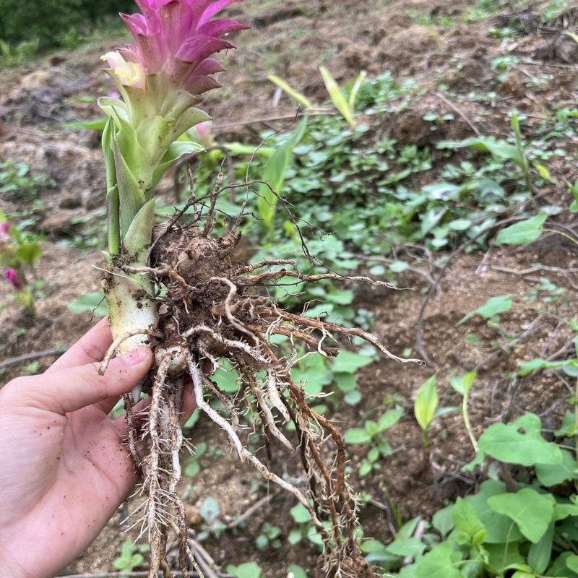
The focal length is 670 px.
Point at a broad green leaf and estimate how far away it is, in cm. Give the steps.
Location: (519, 443)
Opposite edges: (480, 436), (561, 451)
Size in the image = sqrt((561 - 480)^2 + (451 - 436)^2) = 82 px
Real size ≈ 6.9 cm
Distance from the camera = focal length * real size / size in the image = 670 * 6.9 / 82 = 56.4 cm
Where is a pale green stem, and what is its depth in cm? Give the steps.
Location: (467, 420)
Opposite edges: (464, 394), (476, 451)
Size in the image = sqrt((476 - 464)^2 + (451 - 394)^2) = 58 px
Real size ≈ 6.0 cm
Distance from the camera = focal length * real size / size in the image = 670 * 6.0 / 58 = 69.3 cm
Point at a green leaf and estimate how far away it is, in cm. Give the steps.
Location: (277, 175)
Opposite edges: (263, 222), (305, 118)
Size in the image = sqrt((305 - 263)^2 + (222 - 118)^2) = 112 px
Real size ≈ 15.2 cm
Distance from the camera = focal length * real size / size in the image = 670 * 15.2 / 112 = 90.9 cm
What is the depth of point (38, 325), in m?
1.030
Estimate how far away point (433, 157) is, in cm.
111.9
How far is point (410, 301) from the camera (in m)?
0.902
